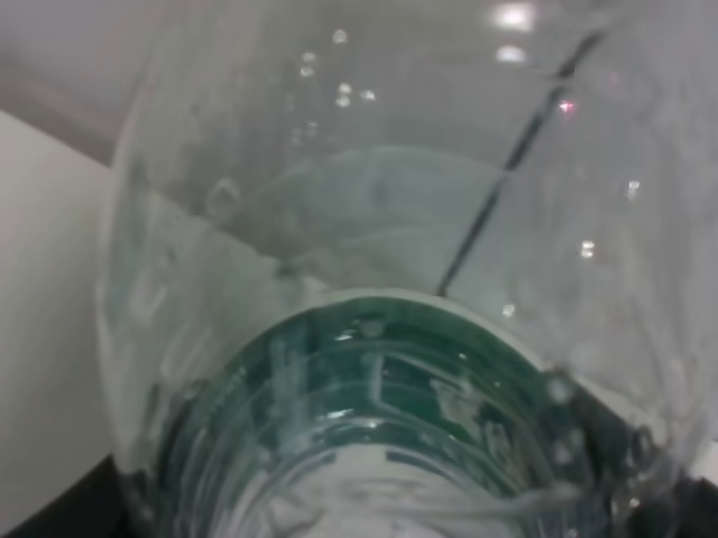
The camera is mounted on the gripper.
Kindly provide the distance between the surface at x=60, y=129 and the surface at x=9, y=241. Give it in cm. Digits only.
6.4
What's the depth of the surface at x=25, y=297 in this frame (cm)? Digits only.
24.1
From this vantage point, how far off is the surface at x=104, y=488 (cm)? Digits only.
9.3
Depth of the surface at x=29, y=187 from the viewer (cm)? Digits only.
26.9
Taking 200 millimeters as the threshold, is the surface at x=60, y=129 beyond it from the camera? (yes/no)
yes
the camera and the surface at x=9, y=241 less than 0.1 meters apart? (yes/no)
no
